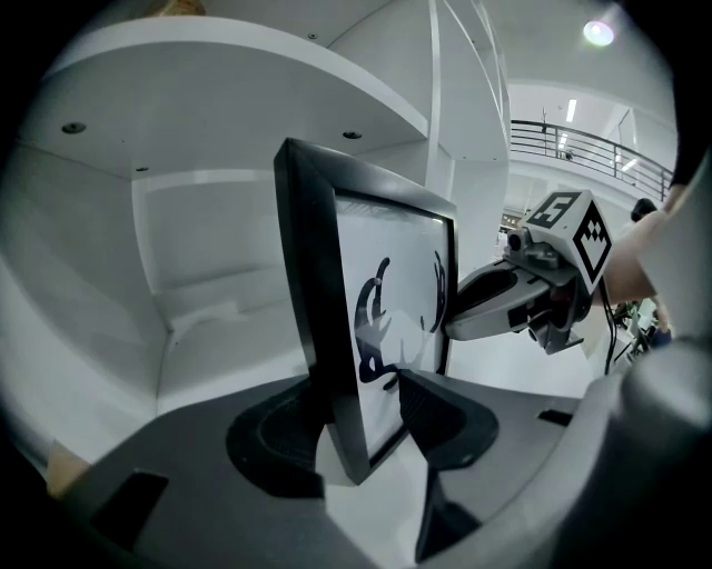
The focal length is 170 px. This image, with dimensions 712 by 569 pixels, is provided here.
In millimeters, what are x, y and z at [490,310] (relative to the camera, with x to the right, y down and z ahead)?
(108, 19, 118)

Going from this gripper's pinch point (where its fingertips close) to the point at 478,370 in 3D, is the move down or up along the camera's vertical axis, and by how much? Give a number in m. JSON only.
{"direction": "down", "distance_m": 0.069}

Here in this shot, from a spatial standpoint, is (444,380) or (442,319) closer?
(444,380)

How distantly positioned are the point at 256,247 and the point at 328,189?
10.59 inches

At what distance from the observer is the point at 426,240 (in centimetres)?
10.5

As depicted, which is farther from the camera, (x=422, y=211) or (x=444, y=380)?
(x=422, y=211)

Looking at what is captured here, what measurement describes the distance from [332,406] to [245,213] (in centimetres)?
29.4

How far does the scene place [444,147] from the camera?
50.6 centimetres

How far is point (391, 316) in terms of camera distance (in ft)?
0.298

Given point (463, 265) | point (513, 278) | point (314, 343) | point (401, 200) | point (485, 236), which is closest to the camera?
point (314, 343)

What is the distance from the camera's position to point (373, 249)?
0.249 feet

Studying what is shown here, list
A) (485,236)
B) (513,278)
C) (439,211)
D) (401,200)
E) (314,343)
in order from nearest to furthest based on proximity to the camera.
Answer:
(314,343), (401,200), (439,211), (513,278), (485,236)

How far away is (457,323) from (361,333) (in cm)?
10.3

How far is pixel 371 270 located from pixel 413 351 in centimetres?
6.7

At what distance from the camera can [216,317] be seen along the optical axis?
0.224 meters

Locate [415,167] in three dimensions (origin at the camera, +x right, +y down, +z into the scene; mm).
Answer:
(44, -95, 111)

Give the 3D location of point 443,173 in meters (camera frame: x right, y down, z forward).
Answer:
(0.350, -0.478, 0.580)

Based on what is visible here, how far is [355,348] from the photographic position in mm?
72

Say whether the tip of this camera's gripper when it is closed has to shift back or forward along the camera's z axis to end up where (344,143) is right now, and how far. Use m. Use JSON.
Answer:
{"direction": "forward", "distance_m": 0.020}

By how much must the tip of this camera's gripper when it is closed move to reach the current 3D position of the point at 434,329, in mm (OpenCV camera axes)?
(50, -21, 12)

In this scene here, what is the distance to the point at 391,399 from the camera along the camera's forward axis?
97mm

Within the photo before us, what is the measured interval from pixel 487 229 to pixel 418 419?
801mm

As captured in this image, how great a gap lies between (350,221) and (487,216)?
0.798 meters

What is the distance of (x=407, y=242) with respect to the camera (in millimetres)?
95

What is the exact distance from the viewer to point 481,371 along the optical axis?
0.201 meters

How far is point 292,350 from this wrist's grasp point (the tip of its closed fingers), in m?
0.139
